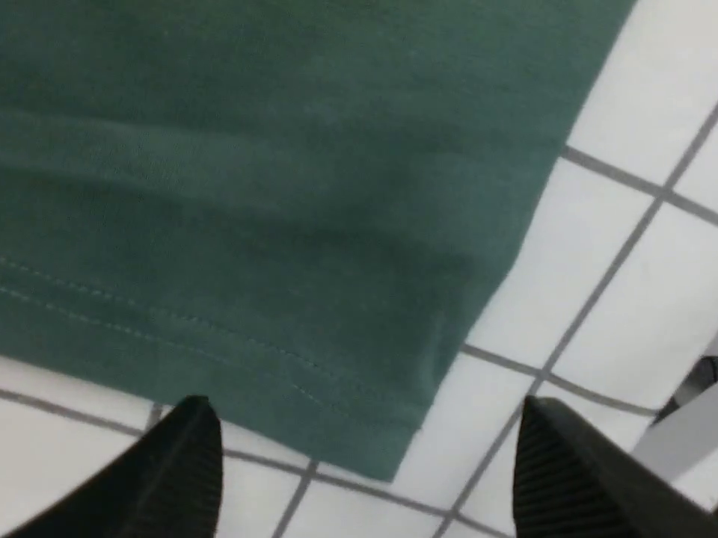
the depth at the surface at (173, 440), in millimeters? Roughly 96 mm from the viewpoint.
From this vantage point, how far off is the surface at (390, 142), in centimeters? Depth: 14.4 cm.
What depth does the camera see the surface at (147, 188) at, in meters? The depth is 0.144 m.
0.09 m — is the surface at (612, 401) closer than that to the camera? No
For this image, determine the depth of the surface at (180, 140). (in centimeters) Maybe 13.9 cm.
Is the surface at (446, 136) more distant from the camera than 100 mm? Yes
